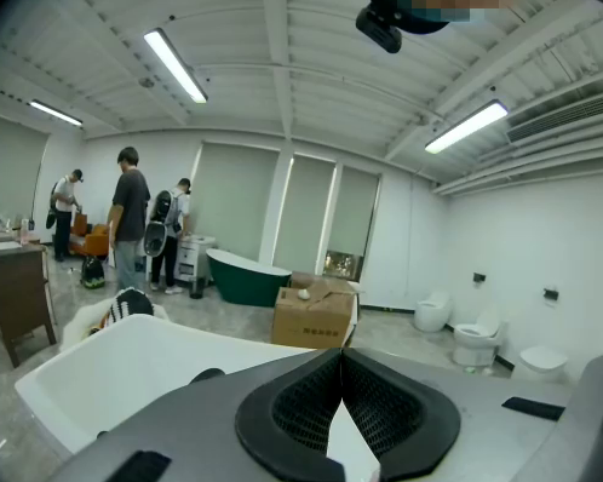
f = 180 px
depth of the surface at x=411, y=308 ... 292 centimeters
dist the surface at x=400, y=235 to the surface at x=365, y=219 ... 70 centimeters
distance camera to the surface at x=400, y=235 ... 296 centimeters
